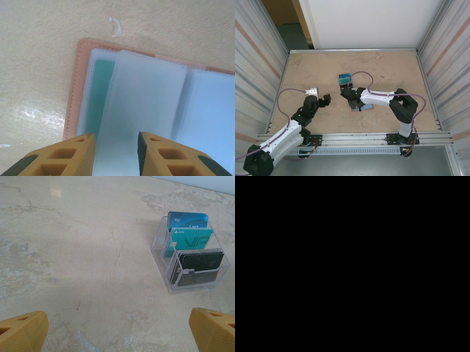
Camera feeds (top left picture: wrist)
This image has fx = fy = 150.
Prompt: How far does the teal card at (99, 91) sit from the holder at (71, 102)? Reply in plain English.
Response: The holder at (71, 102) and the teal card at (99, 91) sit about 0.024 metres from each other.

Prompt: How far does the spot at (54, 31) sit from the spot at (217, 25)? Reply in plain English.
Response: The spot at (217, 25) and the spot at (54, 31) sit about 0.125 metres from each other.

Prompt: How far does the spot at (128, 158) sit from the spot at (47, 155)? Reply in plain English.
Response: The spot at (47, 155) and the spot at (128, 158) sit about 0.071 metres from each other.

